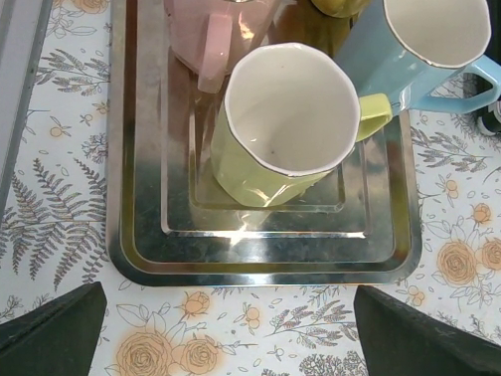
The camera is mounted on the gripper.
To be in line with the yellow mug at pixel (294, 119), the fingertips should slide 4.7 centimeters right.
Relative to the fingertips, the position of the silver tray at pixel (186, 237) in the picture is higher.
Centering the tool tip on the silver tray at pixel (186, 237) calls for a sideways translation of 3.5 centimeters left.
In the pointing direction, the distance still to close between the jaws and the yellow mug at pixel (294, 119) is 19.0 centimeters.
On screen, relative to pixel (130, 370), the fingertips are higher.
